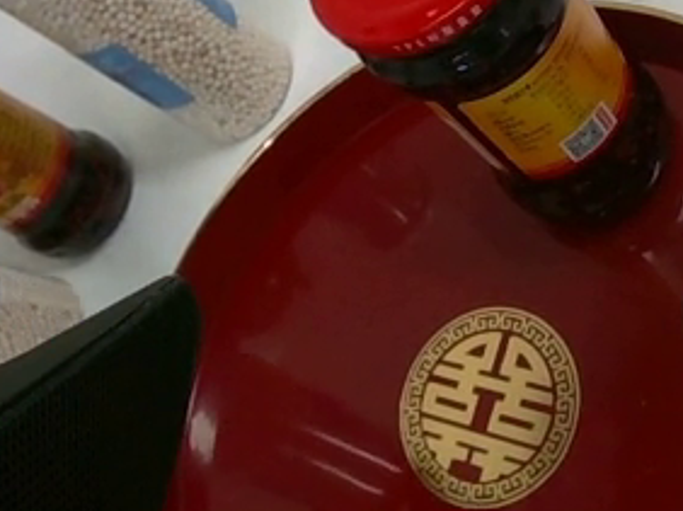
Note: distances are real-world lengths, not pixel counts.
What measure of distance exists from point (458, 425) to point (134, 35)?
0.204 metres

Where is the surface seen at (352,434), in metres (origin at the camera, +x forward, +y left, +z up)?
(0.366, -0.005, -0.066)

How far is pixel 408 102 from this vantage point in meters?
0.404

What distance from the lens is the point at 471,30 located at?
23.5 centimetres

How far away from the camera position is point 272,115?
0.457 m

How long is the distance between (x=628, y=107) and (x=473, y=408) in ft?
0.390

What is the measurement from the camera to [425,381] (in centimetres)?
35.5

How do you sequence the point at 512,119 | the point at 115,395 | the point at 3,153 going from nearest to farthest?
the point at 115,395 < the point at 512,119 < the point at 3,153

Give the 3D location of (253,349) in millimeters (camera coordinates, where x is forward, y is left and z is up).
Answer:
(409, 35, -38)

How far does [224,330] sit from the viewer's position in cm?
42.0

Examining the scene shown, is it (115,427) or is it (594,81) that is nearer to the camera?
(115,427)

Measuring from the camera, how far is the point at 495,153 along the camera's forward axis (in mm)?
294

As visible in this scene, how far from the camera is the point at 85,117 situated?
21.52 inches

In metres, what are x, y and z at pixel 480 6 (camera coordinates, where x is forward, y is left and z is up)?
(0.230, -0.034, 0.062)

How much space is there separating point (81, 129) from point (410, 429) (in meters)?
0.244

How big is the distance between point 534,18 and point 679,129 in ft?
0.366

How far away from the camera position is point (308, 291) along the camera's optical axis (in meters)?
0.403

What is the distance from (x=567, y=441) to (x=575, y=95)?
0.116m

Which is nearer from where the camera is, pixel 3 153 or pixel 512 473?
pixel 512 473

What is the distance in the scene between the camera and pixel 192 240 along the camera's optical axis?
418 mm

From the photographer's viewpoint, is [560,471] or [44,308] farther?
[44,308]

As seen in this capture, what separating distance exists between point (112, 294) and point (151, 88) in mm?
109

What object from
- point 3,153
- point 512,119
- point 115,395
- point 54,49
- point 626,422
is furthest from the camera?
point 54,49
